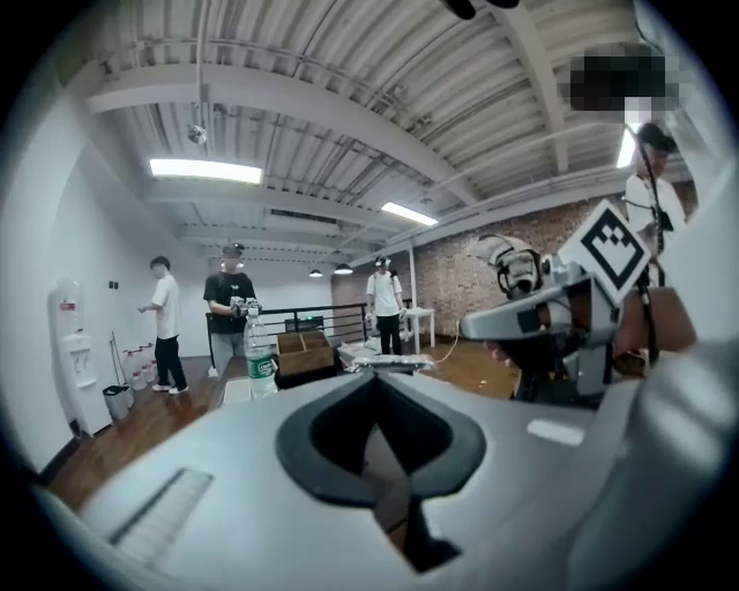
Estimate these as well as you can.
What depth does the camera see pixel (461, 173) at? Round it. Say it as you would aloud.
six feet
depth of pixel (297, 236)
Round it. Say it as you would aloud.
fourteen feet
How far is pixel (427, 270) from me, looking through this camera? Round it. Say it as you would aloud.
fourteen feet
